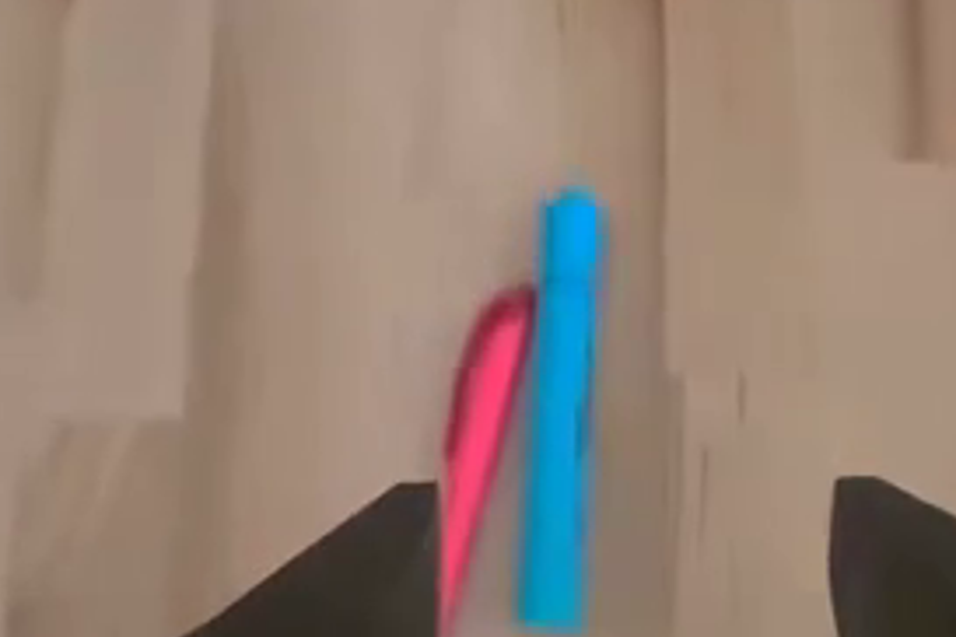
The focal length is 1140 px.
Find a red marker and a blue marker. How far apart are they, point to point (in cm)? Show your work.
Red marker: at (488, 383), depth ≈ 32.1 cm
Blue marker: at (551, 572), depth ≈ 30.1 cm
Gap across the image ≈ 5.2 cm
Depth gap = 32.1 - 30.1 = 2.0 cm
Distance = √(gap across the image² + depth gap²) = √(5.2² + 2.0²) = 5.6 cm
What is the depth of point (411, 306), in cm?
33.3
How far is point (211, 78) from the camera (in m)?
0.350
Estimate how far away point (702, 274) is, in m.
0.334
